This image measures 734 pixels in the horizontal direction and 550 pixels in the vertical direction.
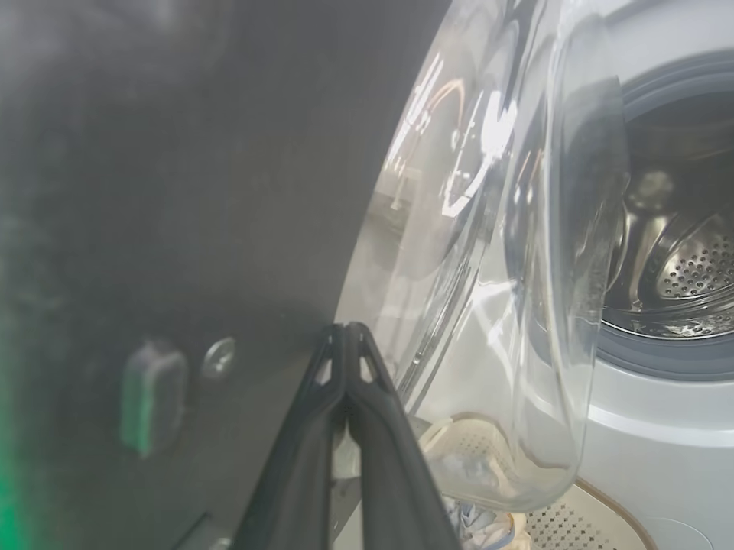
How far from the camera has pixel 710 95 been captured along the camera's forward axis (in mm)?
325

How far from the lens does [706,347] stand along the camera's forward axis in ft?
1.344

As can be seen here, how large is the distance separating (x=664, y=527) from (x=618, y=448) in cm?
13.1

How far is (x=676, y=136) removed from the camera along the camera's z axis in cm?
36.0

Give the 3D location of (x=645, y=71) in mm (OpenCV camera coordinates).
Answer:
(249, -182, 330)

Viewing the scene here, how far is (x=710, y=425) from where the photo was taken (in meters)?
0.430

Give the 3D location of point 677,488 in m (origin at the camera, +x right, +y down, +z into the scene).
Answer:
(0.379, 0.261, 0.459)

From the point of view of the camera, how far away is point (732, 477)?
42.4 centimetres

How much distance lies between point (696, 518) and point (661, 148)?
17.74 inches

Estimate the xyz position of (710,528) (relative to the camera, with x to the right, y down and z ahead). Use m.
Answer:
(0.423, 0.313, 0.456)

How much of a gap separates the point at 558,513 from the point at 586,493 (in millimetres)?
51

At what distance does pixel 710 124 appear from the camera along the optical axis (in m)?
0.341

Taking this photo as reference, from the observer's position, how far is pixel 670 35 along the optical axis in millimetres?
310

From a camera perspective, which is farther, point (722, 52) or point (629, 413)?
point (629, 413)

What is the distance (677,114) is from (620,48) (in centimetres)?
8.6

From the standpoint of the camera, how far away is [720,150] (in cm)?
35.3

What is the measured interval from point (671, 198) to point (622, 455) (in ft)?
1.042

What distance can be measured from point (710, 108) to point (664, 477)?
42.3 centimetres

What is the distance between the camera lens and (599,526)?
48.0cm
